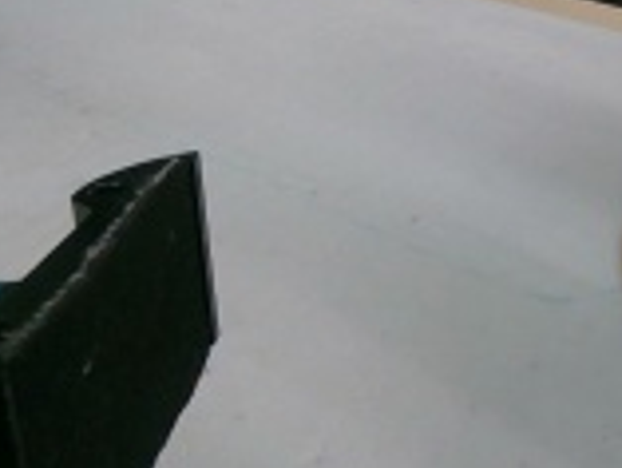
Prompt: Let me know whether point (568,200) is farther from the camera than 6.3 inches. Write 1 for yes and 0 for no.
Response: 1

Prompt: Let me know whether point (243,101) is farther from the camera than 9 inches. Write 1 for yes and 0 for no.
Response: 1

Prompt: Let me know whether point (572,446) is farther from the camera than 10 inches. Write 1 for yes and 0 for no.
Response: 0

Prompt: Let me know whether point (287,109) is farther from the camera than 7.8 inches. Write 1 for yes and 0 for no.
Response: 1

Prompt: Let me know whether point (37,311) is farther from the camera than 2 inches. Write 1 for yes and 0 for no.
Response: 1

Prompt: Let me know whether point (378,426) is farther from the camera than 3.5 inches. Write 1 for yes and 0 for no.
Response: 1

